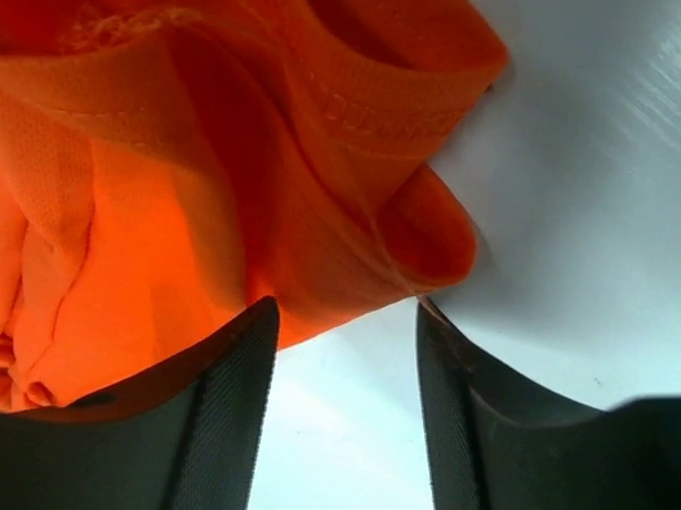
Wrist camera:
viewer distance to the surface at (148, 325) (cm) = 21.2
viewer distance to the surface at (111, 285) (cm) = 19.6
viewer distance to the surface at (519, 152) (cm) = 9.8
